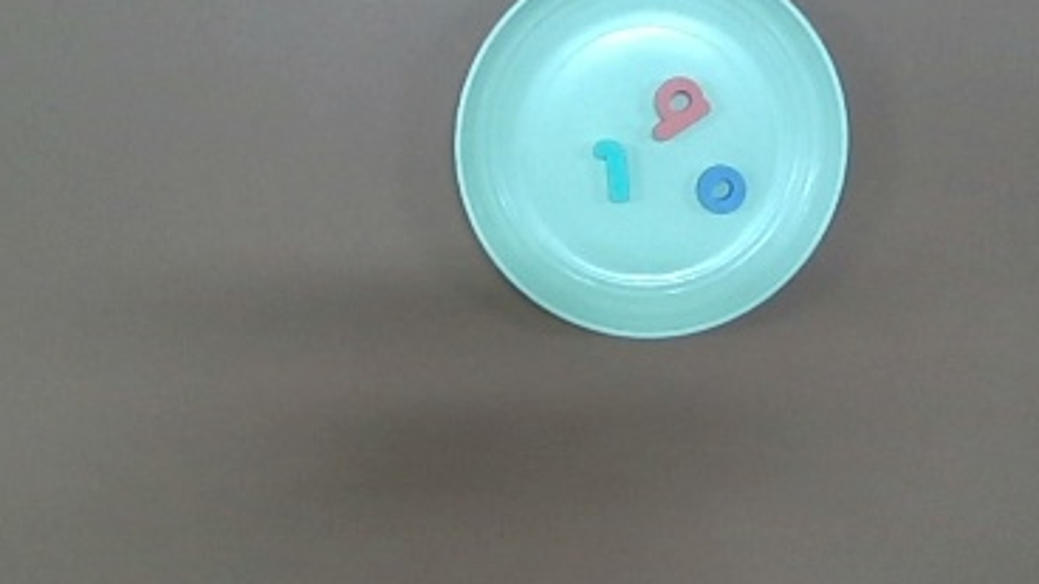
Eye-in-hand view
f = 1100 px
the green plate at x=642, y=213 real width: 197 millimetres
